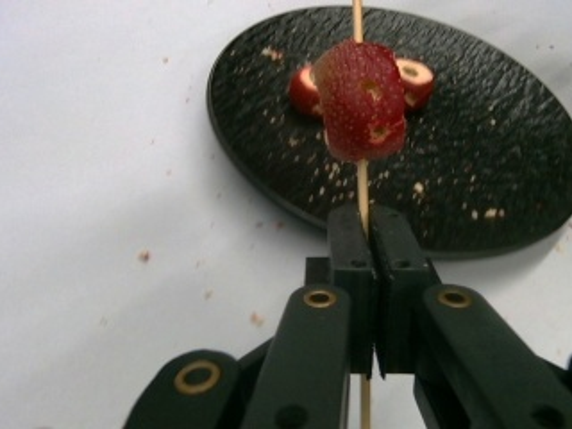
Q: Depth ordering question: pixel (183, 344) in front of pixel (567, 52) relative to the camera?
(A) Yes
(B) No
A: A
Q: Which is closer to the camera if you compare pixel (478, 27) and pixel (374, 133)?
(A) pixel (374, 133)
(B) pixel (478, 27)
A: A
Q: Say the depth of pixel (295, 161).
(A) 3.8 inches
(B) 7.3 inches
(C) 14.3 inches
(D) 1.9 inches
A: B
